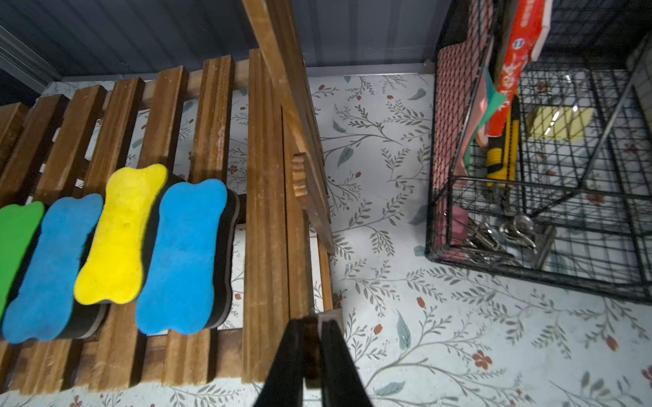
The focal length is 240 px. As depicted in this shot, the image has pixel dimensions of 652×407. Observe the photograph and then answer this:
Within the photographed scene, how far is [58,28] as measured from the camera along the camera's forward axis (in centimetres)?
38.2

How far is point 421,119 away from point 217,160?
0.908 feet

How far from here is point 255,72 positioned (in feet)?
0.569

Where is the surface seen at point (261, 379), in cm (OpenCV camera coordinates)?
(-3.0, 7.4, 10.7)

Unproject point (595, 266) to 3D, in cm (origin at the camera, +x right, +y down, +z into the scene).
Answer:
(26.3, 5.7, 24.4)

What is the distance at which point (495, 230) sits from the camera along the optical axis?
0.868 feet

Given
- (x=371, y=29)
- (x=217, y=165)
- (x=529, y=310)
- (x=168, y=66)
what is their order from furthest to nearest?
(x=168, y=66) > (x=371, y=29) > (x=529, y=310) > (x=217, y=165)

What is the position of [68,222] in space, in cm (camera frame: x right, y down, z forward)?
(-15.0, 1.0, 13.0)

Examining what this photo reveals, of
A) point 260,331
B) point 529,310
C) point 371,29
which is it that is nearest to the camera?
point 260,331

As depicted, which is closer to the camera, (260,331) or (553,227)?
(260,331)

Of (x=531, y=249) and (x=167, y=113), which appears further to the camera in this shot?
(x=531, y=249)

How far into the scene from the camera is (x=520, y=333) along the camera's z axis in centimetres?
23.2

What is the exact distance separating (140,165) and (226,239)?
0.300 ft

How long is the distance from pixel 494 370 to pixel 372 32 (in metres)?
0.399

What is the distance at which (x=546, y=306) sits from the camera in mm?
238

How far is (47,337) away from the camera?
0.110 metres

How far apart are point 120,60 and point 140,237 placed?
51.0cm

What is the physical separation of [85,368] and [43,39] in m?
0.610

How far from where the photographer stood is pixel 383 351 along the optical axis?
237 millimetres

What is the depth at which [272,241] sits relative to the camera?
0.128 metres

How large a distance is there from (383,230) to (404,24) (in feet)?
0.874

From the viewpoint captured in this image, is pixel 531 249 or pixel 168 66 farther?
pixel 168 66

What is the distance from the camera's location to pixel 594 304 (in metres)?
0.235
